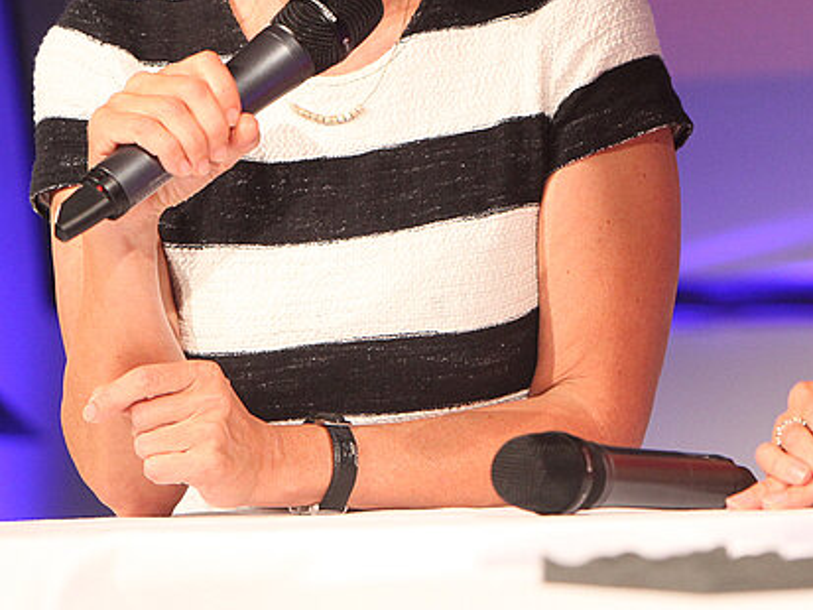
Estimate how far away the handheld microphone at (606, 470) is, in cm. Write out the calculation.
Edges: (491, 472), (753, 474)
True size parallel to the image plane ≈ 13.6 cm
Size in pixels = √((753 − 491)² + (474 − 472)²) = 262 px
Focal length ≈ 6270 px
Depth = focal length × true size / size in pixels = 6270 × 13.6 / 262 = 325.5 cm
